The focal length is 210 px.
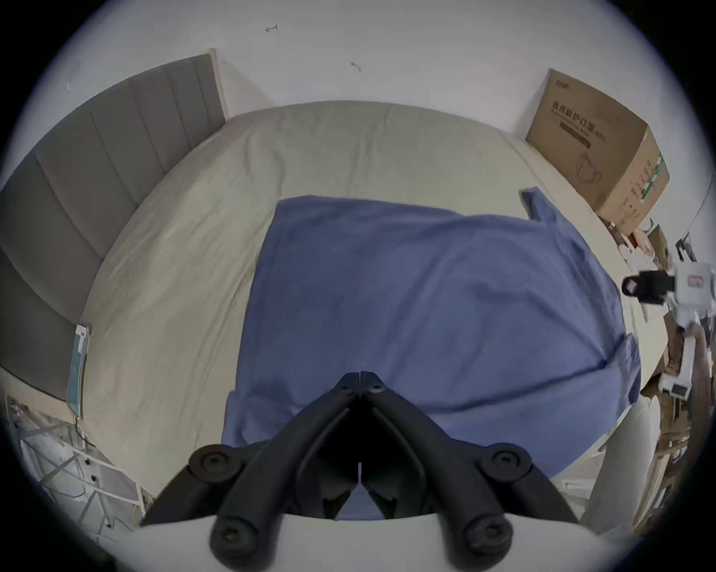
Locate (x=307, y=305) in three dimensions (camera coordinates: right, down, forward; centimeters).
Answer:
(-5.0, 2.0, 20.5)

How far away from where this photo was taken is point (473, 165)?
388 mm

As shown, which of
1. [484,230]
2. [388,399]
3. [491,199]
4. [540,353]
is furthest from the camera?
[491,199]

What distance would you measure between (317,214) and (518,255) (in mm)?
296

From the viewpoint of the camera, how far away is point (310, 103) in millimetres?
646

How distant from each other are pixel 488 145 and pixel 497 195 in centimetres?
34.9

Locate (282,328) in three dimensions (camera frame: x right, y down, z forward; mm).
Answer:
(-72, 40, 192)

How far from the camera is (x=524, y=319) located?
20.5 cm

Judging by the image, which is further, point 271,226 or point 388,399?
point 271,226

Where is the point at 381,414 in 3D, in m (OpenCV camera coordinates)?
(0.009, 0.051, 0.074)

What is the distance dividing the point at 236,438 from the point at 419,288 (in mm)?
233

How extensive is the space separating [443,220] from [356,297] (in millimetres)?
173

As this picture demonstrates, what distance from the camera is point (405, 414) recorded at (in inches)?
2.73

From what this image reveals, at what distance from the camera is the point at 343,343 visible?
7.41 inches

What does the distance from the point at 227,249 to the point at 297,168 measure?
7.77 inches

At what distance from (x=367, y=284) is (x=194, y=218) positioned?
0.303 m

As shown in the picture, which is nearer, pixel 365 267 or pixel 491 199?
pixel 365 267

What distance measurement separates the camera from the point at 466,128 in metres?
0.570

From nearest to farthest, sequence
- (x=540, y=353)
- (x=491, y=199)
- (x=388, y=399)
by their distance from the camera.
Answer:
(x=388, y=399) < (x=540, y=353) < (x=491, y=199)

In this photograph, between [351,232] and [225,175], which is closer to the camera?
[351,232]

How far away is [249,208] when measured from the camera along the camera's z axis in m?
0.277

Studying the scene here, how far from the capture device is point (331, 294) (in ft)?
0.697

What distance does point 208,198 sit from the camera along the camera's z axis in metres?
0.297
